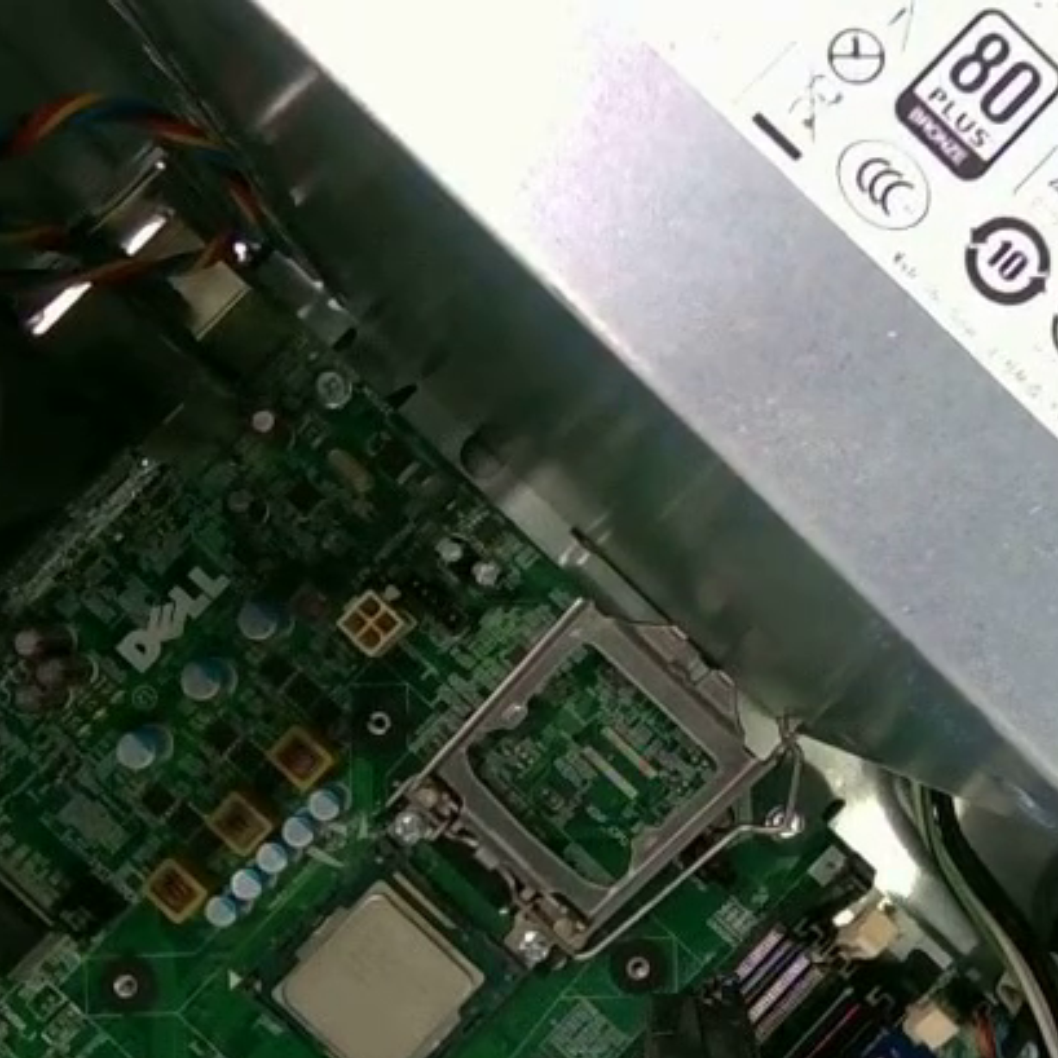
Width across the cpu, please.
3.5 centimeters or so.
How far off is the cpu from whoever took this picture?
The camera is 20.8 centimeters from the cpu.
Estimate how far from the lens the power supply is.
Somewhere near 7.8 centimeters.
